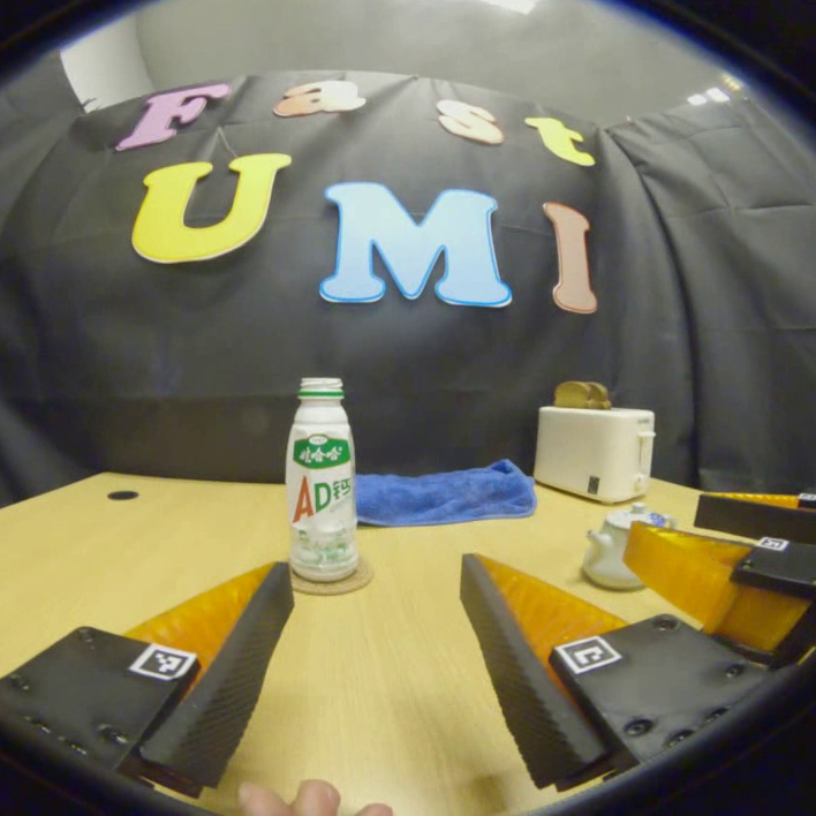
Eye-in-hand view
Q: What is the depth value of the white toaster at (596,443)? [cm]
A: The camera is separated from the white toaster at (596,443) by 54.0 cm.
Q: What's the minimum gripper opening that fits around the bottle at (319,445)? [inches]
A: Width-wise, the bottle at (319,445) comes in at 2.5 in.
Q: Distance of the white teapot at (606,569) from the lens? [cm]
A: The camera is separated from the white teapot at (606,569) by 26.5 cm.
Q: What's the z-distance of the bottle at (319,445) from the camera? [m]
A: The bottle at (319,445) lies at roughly 0.322 m from the camera.
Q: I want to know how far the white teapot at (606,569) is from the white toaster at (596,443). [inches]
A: The actual distance between the white teapot at (606,569) and the white toaster at (596,443) is close to 13.3 in.
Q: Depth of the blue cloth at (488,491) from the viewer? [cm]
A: Measured from the camera, the blue cloth at (488,491) is 55.9 cm away.
